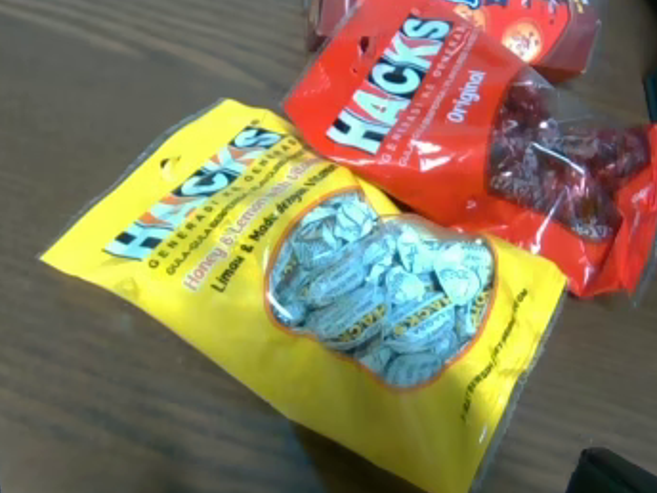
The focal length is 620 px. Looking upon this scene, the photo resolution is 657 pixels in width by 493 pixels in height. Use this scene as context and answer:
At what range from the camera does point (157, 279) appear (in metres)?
0.202

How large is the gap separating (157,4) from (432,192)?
18.0 centimetres

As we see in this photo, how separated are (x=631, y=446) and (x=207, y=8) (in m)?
0.277

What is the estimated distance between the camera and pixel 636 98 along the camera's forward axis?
0.358 metres

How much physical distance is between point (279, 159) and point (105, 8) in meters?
0.148

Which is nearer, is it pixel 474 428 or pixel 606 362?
pixel 474 428

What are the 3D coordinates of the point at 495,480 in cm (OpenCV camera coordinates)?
(5.5, 7.8, 21.0)

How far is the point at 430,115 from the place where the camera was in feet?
0.812

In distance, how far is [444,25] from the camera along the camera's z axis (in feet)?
0.906

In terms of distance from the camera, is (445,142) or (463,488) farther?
(445,142)

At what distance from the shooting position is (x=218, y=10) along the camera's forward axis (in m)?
0.323

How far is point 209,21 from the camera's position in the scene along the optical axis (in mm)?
316

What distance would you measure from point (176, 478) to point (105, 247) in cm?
8.5

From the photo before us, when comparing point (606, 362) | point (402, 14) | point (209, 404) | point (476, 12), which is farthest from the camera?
point (476, 12)

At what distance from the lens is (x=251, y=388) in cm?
20.7

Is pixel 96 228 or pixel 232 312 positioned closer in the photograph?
pixel 232 312

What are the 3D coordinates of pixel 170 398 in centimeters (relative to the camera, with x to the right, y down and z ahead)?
(-5.2, 5.0, 20.0)

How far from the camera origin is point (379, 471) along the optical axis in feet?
0.663

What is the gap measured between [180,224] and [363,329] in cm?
7.3

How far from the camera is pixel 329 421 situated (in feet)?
0.635

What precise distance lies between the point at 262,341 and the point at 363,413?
0.125ft

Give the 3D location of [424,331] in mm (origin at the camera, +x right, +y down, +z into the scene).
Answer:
(29, 26, 190)

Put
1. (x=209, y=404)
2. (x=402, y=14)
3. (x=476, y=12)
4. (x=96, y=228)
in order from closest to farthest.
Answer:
(x=209, y=404), (x=96, y=228), (x=402, y=14), (x=476, y=12)
